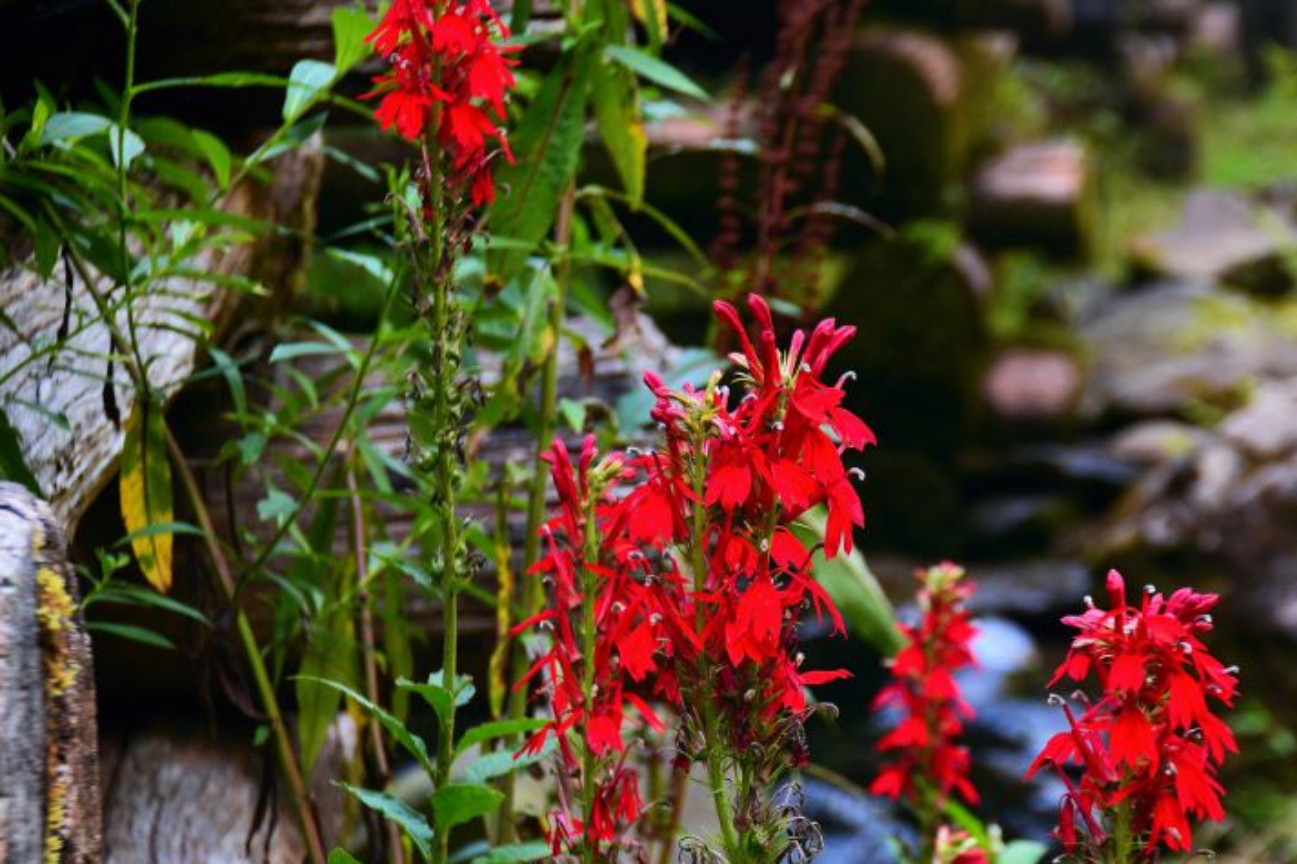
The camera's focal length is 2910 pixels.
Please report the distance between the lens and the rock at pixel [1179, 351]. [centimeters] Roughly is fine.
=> 479 cm
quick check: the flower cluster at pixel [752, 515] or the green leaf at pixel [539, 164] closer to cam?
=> the flower cluster
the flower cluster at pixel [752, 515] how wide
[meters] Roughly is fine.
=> 0.09 m
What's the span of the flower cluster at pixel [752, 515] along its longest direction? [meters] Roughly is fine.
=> 0.17 m
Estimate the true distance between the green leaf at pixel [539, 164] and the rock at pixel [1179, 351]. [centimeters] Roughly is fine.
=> 344 cm
